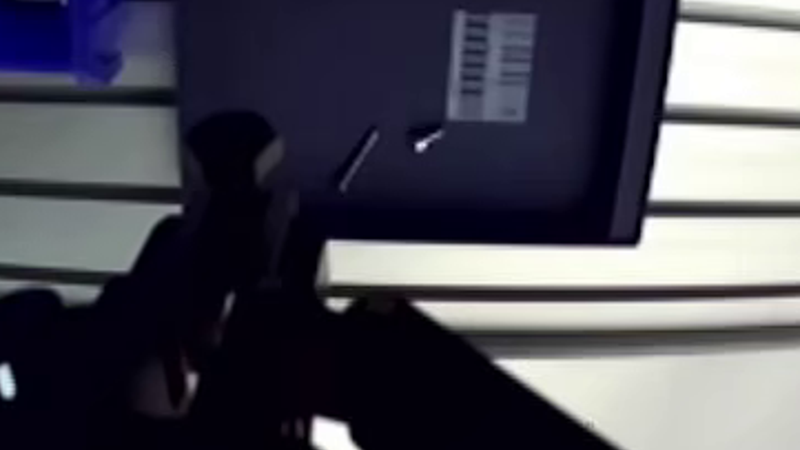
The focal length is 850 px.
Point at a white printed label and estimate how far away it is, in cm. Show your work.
Pixel: (490, 72)
Endpoints: (489, 119), (493, 13)
Apparent size = sqrt((493 - 489)^2 + (119 - 13)^2) = 106 px
Actual size: about 4.8 cm
Depth = focal length * actual size / apparent size = 850 * 4.8 / 106 = 38.5 cm
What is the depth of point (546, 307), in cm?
43.2
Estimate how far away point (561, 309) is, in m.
0.43
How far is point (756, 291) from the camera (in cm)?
43.8
